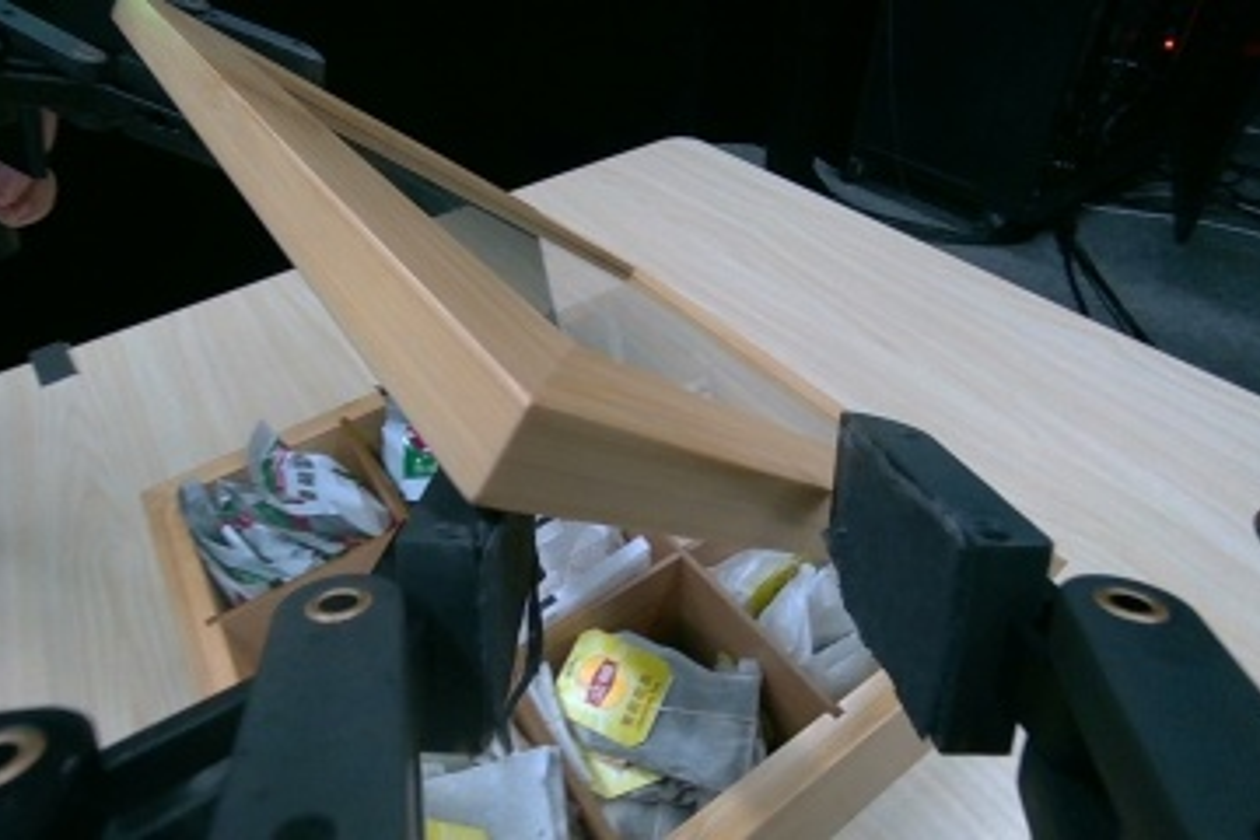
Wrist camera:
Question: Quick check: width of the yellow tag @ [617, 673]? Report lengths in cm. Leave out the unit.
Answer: 3.1

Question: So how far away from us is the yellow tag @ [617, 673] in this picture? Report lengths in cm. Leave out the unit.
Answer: 23.6

